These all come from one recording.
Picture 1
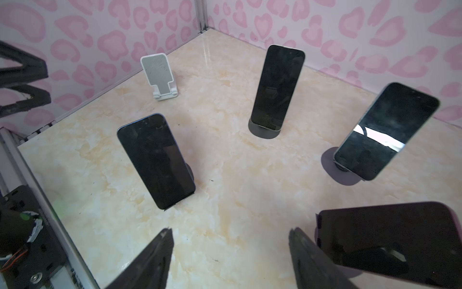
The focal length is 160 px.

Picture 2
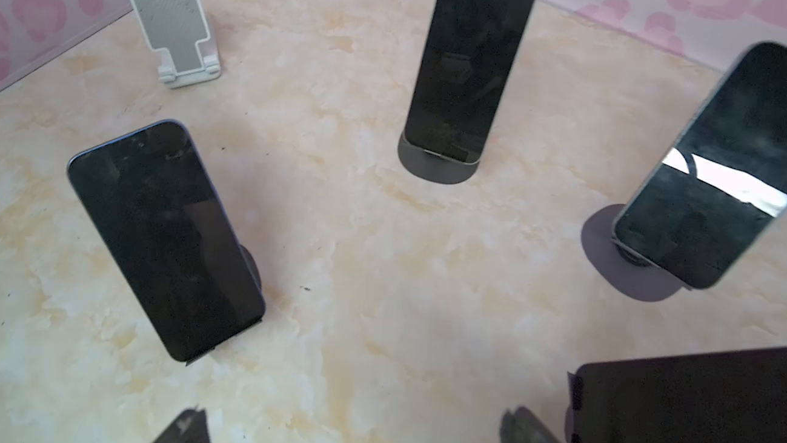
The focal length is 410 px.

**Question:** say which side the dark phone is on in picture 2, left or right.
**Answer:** left

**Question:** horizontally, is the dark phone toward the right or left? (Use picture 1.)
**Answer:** left

